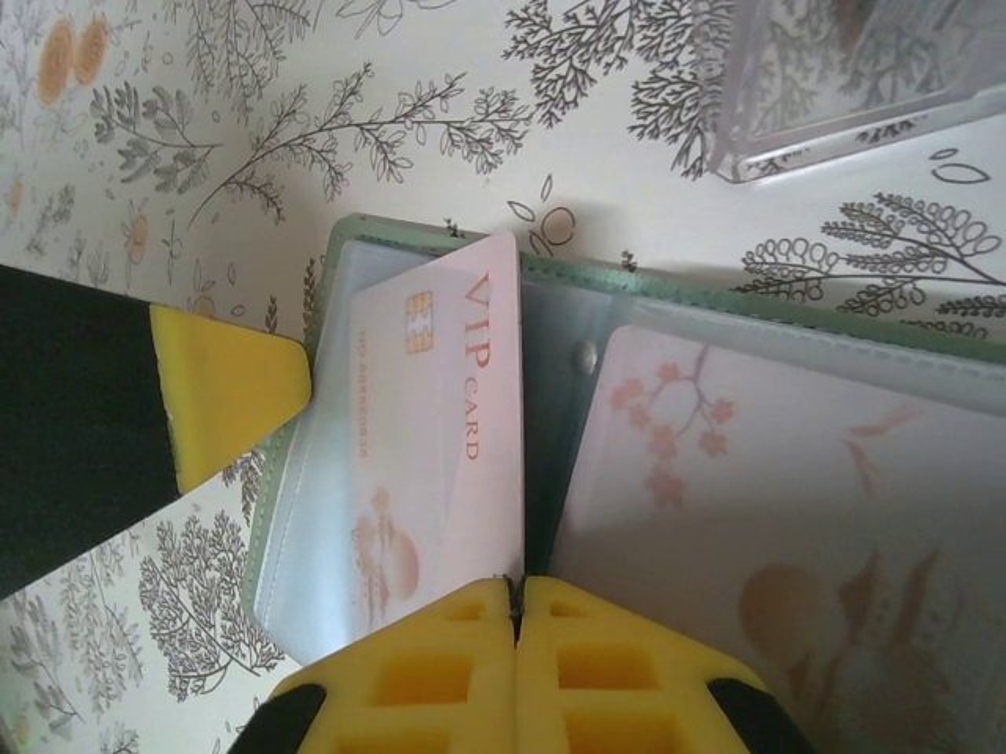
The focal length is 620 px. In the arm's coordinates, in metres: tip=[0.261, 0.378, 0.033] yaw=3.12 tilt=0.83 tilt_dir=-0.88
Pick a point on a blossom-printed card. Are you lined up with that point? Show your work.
Blossom-printed card: pixel (755, 519)
Going straight down, the gripper lands at: (564, 594)
Offset right in the image ≈ 0.032 m
Offset up in the image ≈ 0.014 m
Image right, in the arm's axes = (cos(yaw), sin(yaw)) = (cos(3.12), sin(3.12)) = (-1.000, 0.022)
Image up, in the arm's axes = (-sin(yaw), cos(yaw)) = (-0.022, -1.000)
Move = offset right × image right + offset up × image up = 0.032 × (-1.000, 0.022) + 0.014 × (-0.022, -1.000) = (-0.032, -0.013) m
Goal = tip + move = (0.261, 0.378) + (-0.032, -0.013) = (0.229, 0.365) m
Length of the move = √((-0.032)² + (-0.013)²) = 0.035 m
Lined up (within 0.02 m)? 0.035 ≥ 0.02, so no
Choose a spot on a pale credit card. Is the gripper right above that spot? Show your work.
Pale credit card: pixel (440, 424)
Going straight down, the gripper lands at: (564, 594)
Offset right in the image ≈ -0.018 m
Offset up in the image ≈ 0.030 m
Image right, in the arm's axes = (cos(yaw), sin(yaw)) = (cos(3.12), sin(3.12)) = (-1.000, 0.022)
Image up, in the arm's axes = (-sin(yaw), cos(yaw)) = (-0.022, -1.000)
Move = offset right × image right + offset up × image up = -0.018 × (-1.000, 0.022) + 0.030 × (-0.022, -1.000) = (0.017, -0.030) m
Goal = tip + move = (0.261, 0.378) + (0.017, -0.030) = (0.278, 0.348) m
Length of the move = √(0.017² + (-0.030)²) = 0.034 m
Lined up (within 0.02 m)? 0.034 ≥ 0.02, so no
